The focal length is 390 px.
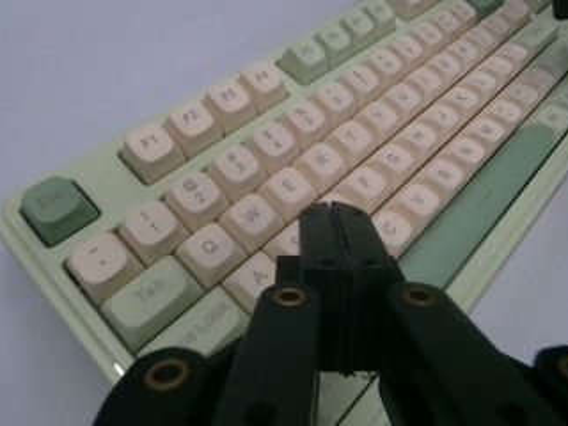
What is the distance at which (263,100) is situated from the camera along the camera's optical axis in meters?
0.16

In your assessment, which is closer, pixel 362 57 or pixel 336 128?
pixel 336 128

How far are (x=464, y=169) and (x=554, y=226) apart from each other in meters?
0.06

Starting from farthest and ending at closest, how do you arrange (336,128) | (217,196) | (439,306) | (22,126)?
(22,126) → (336,128) → (217,196) → (439,306)

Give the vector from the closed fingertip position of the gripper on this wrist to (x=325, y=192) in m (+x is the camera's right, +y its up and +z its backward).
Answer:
(0.005, 0.015, -0.040)

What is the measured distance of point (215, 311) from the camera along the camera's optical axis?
0.12 meters

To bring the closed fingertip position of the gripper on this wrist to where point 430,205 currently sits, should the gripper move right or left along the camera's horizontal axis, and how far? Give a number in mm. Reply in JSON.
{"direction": "right", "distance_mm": 44}

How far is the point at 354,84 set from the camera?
173 mm

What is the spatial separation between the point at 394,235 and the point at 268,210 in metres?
0.05

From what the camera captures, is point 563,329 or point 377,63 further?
point 377,63

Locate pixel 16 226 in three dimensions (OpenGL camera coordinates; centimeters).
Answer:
(-9.0, -0.4, -12.9)

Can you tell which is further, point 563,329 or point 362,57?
point 362,57

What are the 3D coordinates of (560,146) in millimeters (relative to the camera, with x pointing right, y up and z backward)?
(131, 32, -179)

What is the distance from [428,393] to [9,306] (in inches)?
6.04

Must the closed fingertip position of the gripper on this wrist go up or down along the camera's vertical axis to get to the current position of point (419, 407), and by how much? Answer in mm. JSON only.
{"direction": "down", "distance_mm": 24}

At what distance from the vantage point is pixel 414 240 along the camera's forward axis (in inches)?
5.65

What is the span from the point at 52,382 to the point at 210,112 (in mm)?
114

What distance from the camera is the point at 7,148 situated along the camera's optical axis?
0.18m

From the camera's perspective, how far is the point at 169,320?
11.9cm

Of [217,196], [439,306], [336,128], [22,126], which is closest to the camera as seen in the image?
[439,306]

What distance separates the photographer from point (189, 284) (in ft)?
0.40

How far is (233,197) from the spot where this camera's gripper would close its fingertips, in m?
0.04

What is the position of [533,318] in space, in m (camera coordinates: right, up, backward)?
(0.103, -0.043, -0.156)

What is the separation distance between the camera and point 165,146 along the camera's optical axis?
14.2cm

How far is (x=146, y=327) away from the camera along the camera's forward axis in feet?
0.38

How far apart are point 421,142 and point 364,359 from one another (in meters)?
0.11
